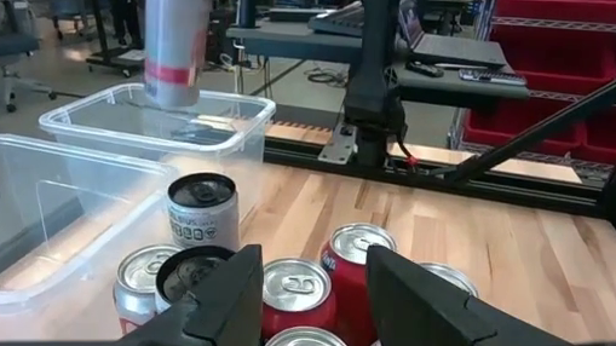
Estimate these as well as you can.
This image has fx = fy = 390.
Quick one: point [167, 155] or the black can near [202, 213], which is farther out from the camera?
point [167, 155]
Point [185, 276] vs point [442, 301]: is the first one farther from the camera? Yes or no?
yes
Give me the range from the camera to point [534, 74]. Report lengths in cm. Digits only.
225.7
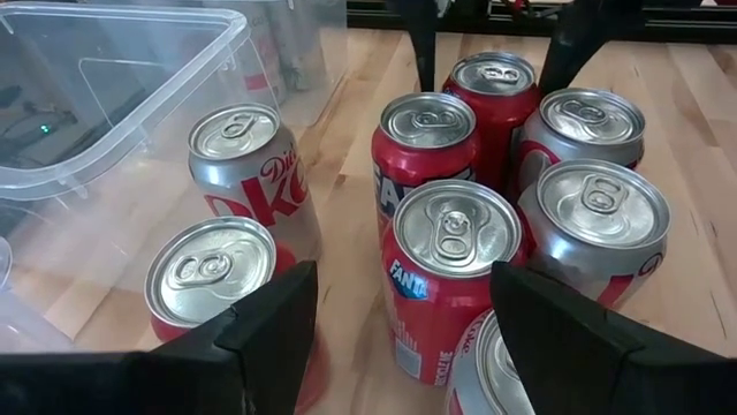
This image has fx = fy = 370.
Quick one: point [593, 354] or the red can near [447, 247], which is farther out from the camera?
red can near [447, 247]
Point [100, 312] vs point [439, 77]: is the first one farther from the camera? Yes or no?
no
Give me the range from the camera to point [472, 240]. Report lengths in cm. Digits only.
15.7
